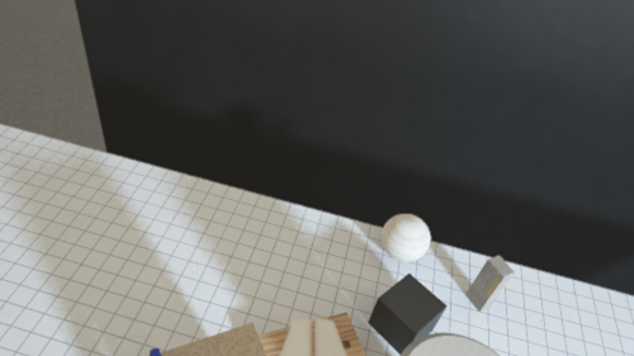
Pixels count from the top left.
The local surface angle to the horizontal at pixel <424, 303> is 0 degrees.
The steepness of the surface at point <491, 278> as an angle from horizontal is 90 degrees.
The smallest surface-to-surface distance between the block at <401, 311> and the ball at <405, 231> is 29 mm.
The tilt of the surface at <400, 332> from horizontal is 90 degrees.
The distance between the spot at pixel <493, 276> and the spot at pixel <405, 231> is 78 mm.
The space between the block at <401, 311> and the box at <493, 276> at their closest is 49 mm.
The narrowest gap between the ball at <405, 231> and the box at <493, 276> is 46 mm.
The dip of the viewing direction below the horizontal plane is 43 degrees.
